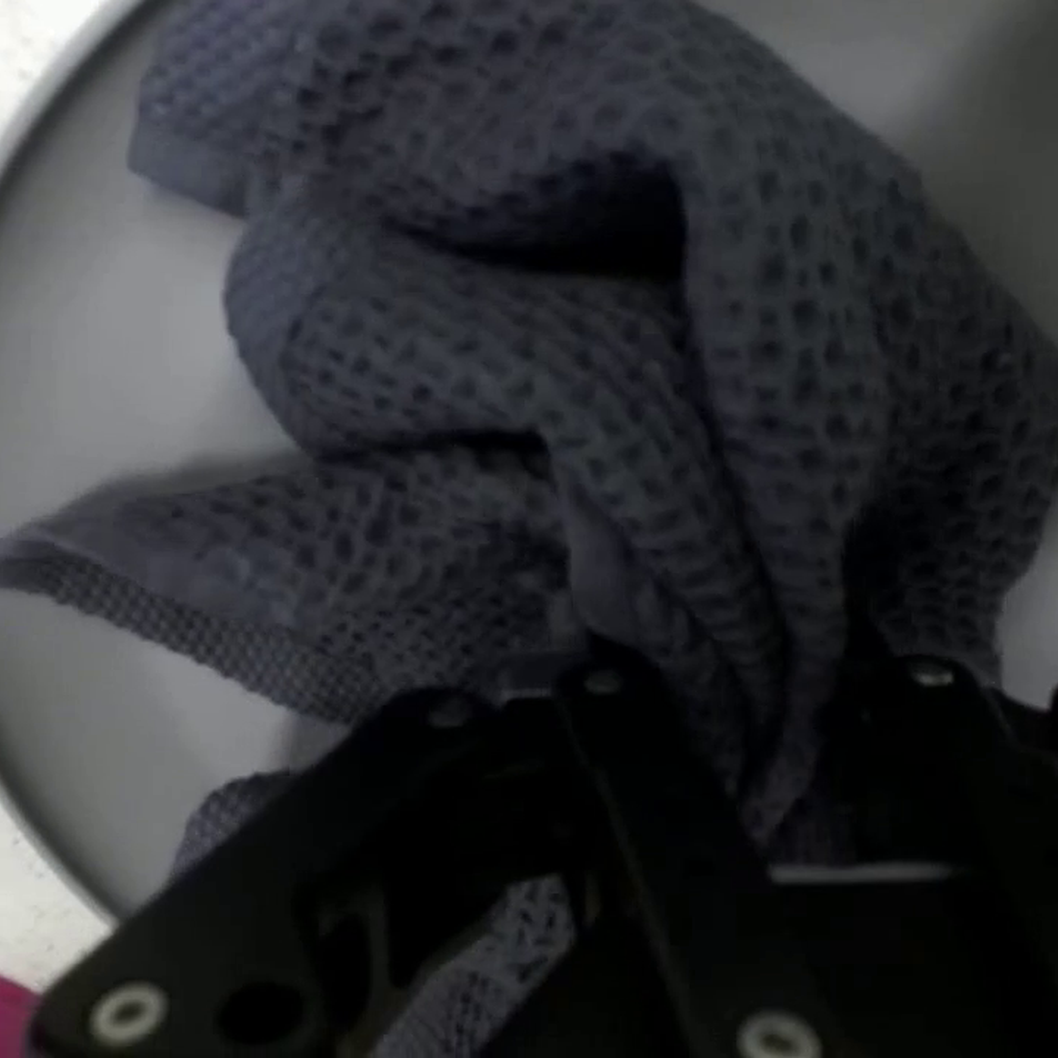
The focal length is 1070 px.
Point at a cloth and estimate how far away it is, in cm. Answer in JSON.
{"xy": [667, 391], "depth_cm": 12.8}
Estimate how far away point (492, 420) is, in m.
0.135
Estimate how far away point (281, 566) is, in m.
0.160
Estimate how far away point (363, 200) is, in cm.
14.3
